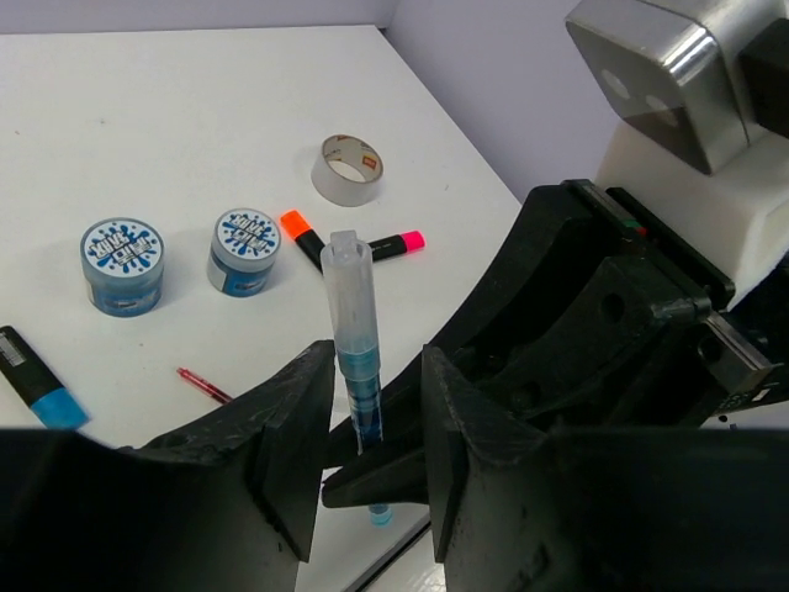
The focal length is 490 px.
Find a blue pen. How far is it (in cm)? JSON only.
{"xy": [347, 258], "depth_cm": 10.8}
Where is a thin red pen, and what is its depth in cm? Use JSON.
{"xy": [188, 375], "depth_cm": 44.2}
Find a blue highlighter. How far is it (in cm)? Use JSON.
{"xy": [28, 375], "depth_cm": 38.2}
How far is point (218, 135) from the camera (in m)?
0.60
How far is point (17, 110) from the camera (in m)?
0.51
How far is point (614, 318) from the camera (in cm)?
11.9
